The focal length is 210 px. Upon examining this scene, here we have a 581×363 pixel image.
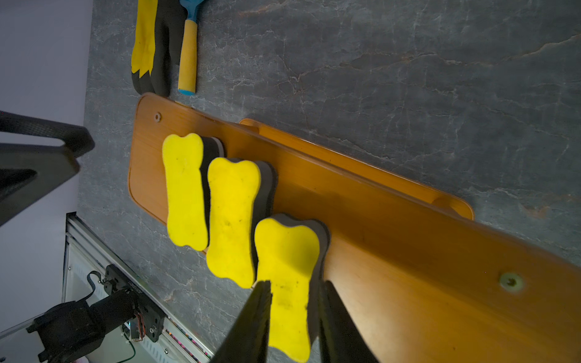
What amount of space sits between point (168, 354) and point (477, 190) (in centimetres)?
59.5

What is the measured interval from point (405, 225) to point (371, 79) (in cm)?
18.6

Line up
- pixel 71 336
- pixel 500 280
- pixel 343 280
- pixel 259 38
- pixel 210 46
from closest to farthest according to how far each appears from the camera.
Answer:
1. pixel 500 280
2. pixel 343 280
3. pixel 259 38
4. pixel 210 46
5. pixel 71 336

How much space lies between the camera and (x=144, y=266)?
0.448 metres

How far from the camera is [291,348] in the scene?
0.117 metres

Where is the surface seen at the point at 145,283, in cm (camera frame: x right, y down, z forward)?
(-31.6, 20.7, 45.8)

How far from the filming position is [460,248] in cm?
9.5

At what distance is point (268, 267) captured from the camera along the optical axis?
11.7 cm

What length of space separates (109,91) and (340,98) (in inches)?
19.63

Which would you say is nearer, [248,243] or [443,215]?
[443,215]

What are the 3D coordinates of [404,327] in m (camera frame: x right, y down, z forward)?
(0.060, 0.071, 0.110)

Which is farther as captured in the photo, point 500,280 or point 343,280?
point 343,280

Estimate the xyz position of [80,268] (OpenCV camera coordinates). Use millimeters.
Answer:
(-571, 219, 569)

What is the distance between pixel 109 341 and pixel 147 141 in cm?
64.1

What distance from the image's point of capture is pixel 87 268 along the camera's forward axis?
552 mm

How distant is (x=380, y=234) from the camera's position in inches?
4.30

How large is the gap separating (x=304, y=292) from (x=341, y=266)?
2.6 centimetres

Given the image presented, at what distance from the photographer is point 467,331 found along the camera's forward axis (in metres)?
0.098

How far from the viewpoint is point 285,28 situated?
0.268 metres

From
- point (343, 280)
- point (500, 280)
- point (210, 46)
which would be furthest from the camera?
point (210, 46)

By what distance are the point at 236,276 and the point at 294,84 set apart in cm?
22.8

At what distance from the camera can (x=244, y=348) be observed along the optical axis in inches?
2.56

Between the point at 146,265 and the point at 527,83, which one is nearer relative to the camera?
the point at 527,83
